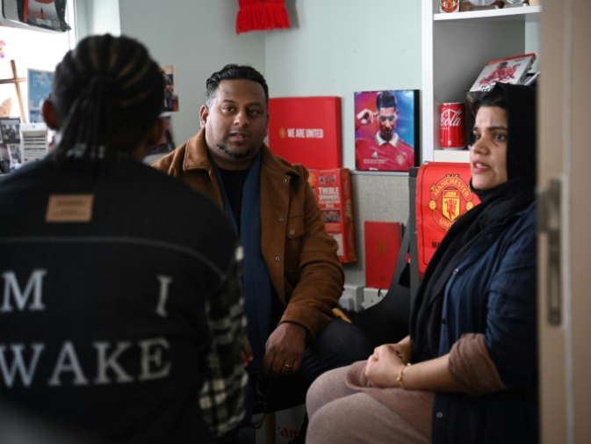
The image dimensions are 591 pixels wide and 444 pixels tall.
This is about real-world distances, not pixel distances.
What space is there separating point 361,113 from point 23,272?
242 cm

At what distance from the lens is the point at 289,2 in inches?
138

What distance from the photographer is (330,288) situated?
2374 mm

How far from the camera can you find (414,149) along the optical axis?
3194 mm

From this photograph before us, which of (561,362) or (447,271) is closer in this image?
(561,362)

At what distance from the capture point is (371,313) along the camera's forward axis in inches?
108

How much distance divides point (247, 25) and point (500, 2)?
1299 mm

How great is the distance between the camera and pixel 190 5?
3.26 meters

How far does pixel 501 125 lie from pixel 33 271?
1143 mm

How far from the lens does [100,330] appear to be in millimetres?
1072

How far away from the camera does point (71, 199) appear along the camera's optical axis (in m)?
1.12

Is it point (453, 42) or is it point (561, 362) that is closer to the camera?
point (561, 362)

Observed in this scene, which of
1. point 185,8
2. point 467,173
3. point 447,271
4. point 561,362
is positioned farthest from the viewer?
point 185,8

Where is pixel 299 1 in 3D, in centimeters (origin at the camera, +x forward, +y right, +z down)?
(347, 2, -98)

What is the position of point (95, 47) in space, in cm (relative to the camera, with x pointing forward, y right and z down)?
(122, -31, -27)

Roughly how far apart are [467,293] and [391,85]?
1.71 metres

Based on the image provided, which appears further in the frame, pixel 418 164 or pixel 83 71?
pixel 418 164

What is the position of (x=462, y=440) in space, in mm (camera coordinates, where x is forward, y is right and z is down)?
(1639, 348, 454)

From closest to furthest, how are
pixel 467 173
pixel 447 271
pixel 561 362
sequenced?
pixel 561 362
pixel 447 271
pixel 467 173

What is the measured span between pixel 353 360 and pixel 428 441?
2.12 ft

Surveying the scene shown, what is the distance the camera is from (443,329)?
176 centimetres

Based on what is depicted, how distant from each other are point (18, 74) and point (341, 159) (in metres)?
1.38

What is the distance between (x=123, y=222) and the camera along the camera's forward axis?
1.11 meters
